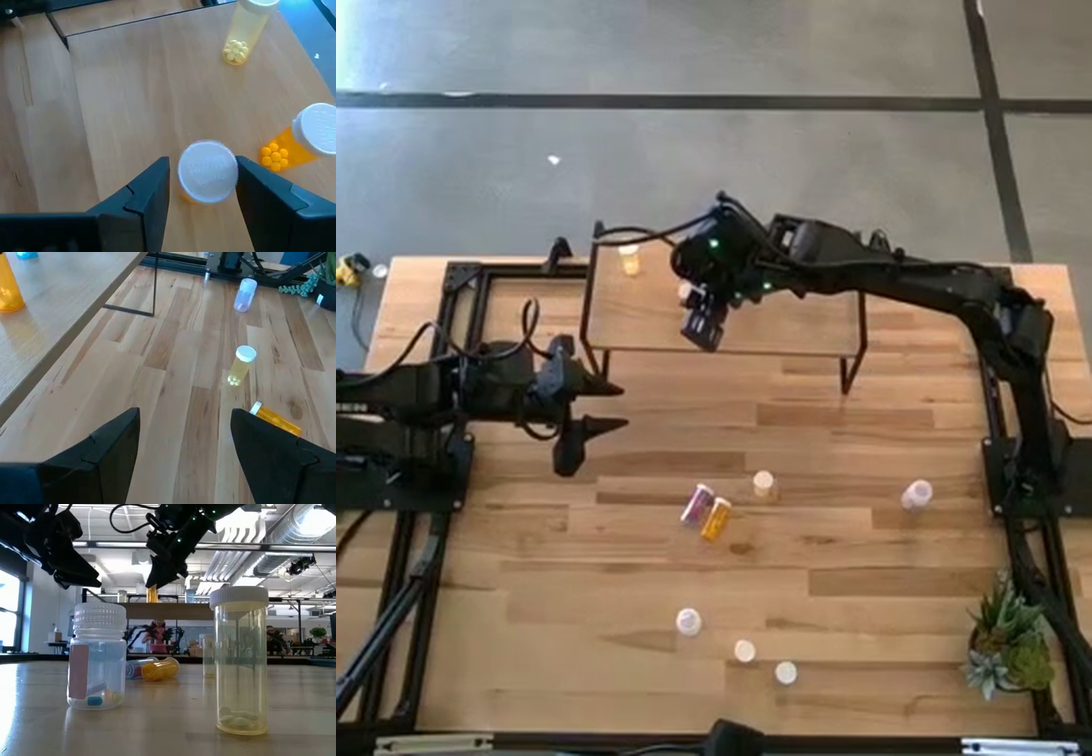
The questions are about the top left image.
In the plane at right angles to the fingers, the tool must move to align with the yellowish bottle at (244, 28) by 3.1 cm to the right and 6.4 cm up.
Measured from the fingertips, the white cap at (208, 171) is 1.3 cm away.
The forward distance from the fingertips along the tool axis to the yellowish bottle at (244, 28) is 7.5 cm.
